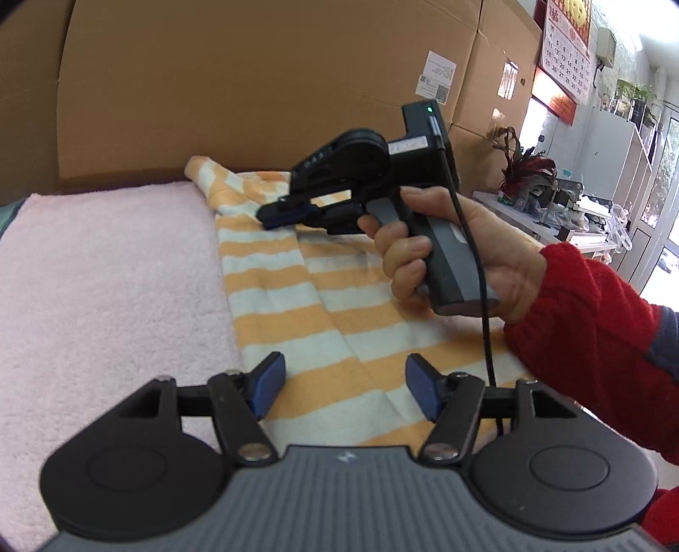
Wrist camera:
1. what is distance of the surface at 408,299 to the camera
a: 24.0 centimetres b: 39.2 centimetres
a: 24.0 centimetres
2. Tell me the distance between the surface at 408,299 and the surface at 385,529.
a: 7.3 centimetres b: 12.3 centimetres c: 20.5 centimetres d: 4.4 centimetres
c: 20.5 centimetres
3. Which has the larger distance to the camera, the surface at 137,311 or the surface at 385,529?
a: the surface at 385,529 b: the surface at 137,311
b: the surface at 137,311
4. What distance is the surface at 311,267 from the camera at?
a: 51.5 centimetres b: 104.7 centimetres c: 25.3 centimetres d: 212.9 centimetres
c: 25.3 centimetres
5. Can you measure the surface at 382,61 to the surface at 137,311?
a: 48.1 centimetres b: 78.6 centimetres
a: 48.1 centimetres
